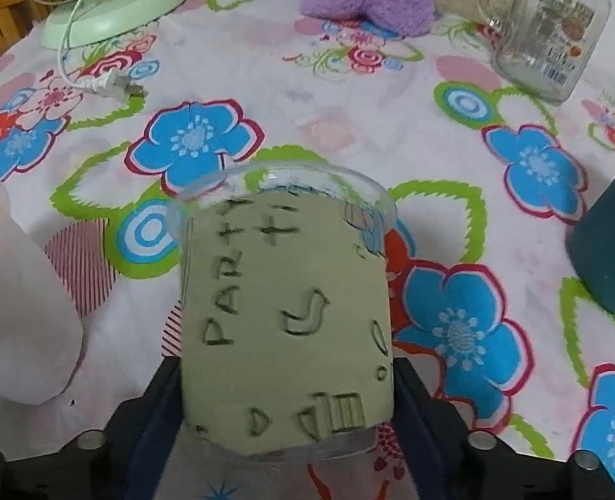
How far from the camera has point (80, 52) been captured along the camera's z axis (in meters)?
0.277

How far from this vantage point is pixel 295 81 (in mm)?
241

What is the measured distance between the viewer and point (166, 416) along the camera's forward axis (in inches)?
3.38

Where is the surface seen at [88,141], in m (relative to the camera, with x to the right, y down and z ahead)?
(-0.138, -0.071, 0.207)

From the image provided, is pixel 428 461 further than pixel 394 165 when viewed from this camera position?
No

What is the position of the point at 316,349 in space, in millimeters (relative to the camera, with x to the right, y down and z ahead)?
(2, 23, 86)

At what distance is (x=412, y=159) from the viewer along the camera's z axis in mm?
205

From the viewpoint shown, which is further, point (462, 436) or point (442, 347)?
point (442, 347)

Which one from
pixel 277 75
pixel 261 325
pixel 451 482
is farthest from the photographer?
pixel 277 75

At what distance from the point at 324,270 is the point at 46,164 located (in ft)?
0.680

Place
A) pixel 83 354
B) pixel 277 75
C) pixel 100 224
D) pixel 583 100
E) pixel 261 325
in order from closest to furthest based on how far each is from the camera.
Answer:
pixel 261 325 → pixel 83 354 → pixel 100 224 → pixel 277 75 → pixel 583 100

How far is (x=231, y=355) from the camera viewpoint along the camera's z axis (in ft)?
0.282

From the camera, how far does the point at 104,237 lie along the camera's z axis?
0.169 meters

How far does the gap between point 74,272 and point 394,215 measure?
158 mm

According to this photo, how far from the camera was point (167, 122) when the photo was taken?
21.5 cm

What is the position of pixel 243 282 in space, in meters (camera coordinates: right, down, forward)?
(-0.015, 0.008, 0.091)

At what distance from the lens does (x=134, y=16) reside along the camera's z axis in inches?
11.43

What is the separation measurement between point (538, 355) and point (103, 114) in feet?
0.957

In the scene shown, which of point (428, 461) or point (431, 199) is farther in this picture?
point (431, 199)

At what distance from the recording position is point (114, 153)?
0.658 feet

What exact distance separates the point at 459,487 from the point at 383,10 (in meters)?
0.330

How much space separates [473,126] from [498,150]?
0.025 m

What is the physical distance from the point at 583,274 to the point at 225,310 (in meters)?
0.185
